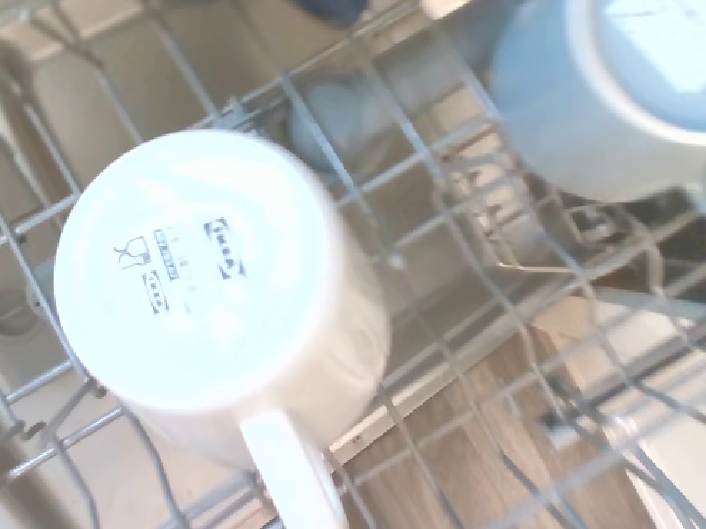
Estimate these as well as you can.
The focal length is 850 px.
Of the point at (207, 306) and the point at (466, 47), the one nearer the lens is the point at (207, 306).
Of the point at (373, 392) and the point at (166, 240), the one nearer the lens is the point at (166, 240).
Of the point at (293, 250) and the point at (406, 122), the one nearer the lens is the point at (293, 250).
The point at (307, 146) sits 36 cm from the camera.
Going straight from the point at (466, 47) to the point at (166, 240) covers 17 cm.
